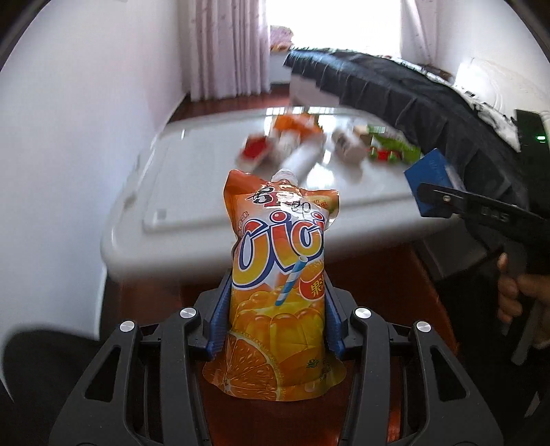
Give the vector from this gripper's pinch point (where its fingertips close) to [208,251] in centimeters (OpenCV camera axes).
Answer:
(-7.8, -0.2, 10.4)

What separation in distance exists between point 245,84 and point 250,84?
4.9 centimetres

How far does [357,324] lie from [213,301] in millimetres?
61

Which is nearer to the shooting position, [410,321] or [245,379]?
[245,379]

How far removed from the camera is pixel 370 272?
341 mm

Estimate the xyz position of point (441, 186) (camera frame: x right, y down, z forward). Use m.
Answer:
(0.141, -0.031, 0.138)

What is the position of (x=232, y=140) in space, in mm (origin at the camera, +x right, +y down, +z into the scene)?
(-94, -176, 419)

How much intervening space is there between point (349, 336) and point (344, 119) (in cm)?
58.6

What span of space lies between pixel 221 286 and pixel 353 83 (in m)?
0.82

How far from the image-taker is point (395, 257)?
314 mm

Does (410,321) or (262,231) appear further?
(410,321)

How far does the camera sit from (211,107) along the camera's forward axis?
5.352ft

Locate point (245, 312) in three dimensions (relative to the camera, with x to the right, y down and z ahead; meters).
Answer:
(-0.013, 0.039, 0.087)

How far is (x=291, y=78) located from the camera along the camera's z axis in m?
1.36

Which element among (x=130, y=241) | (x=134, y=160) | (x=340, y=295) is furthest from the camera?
(x=134, y=160)

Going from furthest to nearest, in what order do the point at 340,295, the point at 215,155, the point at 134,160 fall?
the point at 134,160, the point at 215,155, the point at 340,295

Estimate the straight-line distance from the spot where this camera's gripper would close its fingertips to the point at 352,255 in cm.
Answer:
15.7

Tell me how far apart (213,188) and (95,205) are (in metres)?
0.50

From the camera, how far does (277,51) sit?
1616mm

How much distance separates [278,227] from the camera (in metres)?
0.10

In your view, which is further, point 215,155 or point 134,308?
point 134,308

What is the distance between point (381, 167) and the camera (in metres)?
0.36

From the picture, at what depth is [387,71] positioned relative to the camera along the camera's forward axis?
473mm

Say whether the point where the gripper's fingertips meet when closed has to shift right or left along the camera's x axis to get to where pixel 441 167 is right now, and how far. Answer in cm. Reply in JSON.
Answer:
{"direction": "right", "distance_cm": 15.2}

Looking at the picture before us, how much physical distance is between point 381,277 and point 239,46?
6.893ft

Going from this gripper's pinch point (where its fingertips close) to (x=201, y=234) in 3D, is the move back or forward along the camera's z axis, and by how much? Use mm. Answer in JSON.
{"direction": "forward", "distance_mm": 122}

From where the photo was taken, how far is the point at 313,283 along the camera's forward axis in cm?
9.2
